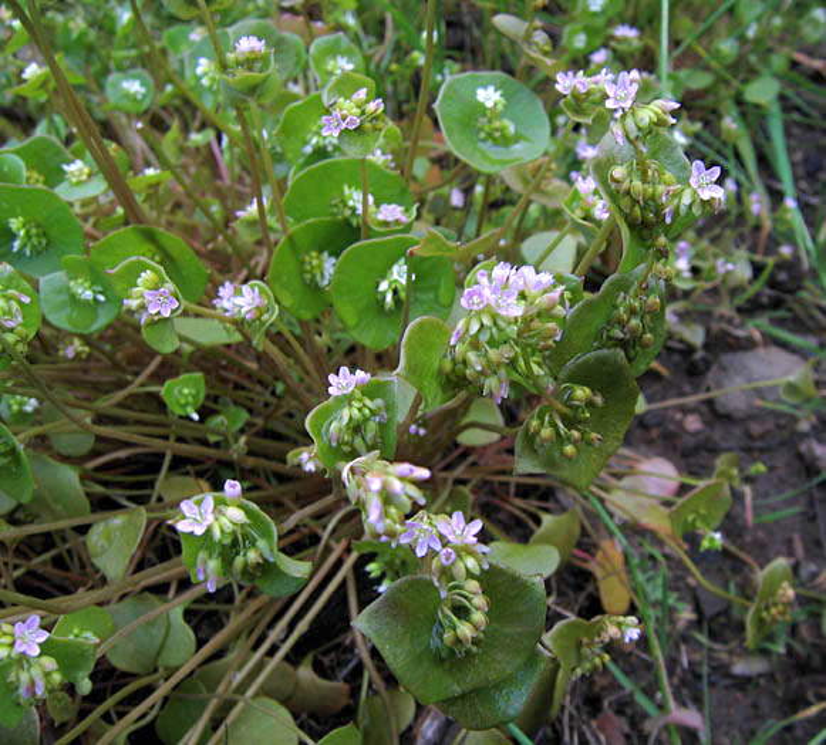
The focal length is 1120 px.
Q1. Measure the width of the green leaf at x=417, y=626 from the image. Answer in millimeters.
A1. 36 millimeters

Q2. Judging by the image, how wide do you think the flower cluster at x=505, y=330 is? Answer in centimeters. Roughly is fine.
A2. 3 centimeters

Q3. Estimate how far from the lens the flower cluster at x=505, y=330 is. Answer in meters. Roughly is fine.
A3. 0.23 meters

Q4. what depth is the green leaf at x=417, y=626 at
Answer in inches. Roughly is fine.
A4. 10 inches

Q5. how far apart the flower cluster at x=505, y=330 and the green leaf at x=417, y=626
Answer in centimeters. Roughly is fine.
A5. 7 centimeters

